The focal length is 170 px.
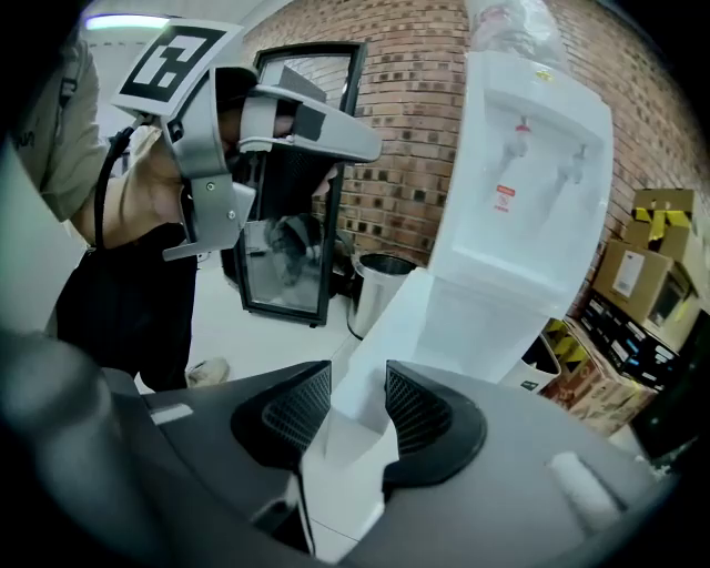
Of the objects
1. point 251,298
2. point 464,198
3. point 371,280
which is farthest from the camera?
point 251,298

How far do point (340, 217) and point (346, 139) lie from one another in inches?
29.23

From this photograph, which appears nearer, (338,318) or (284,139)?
(284,139)

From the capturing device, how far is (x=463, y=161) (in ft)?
0.660

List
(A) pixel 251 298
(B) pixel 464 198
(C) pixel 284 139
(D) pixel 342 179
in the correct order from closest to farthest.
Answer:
(C) pixel 284 139 < (B) pixel 464 198 < (D) pixel 342 179 < (A) pixel 251 298

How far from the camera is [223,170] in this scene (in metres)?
0.069

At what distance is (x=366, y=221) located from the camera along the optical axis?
0.745m

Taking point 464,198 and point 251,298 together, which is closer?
point 464,198

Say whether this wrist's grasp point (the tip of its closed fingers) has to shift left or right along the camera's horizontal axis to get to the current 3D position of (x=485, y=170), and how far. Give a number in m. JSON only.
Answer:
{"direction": "right", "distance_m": 0.221}

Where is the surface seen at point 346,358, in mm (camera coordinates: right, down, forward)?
(-34, 277, 559)

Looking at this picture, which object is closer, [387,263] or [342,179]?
[342,179]

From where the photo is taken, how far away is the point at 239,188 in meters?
0.086

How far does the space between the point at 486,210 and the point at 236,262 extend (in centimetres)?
73.9

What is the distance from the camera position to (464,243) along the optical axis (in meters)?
0.261

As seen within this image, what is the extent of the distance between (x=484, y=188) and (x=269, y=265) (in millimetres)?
675

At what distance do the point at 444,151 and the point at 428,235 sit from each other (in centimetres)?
33.9

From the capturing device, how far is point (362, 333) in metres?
0.633

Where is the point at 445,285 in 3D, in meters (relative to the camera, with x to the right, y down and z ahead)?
(0.167, 0.009, 0.292)

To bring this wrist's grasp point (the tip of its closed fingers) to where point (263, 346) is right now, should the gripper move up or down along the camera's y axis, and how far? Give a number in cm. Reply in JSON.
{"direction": "down", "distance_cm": 18.9}

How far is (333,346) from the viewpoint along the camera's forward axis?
0.599m

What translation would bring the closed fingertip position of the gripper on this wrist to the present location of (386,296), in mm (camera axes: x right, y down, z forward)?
(109, 1, 448)

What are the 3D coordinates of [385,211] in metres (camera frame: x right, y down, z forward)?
(0.126, -0.302, 0.689)

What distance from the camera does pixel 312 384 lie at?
0.076 metres

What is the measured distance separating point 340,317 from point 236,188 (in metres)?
0.687

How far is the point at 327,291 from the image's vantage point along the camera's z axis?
0.590 metres

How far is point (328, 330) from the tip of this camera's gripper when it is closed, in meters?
0.588

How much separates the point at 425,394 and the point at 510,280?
0.270 meters
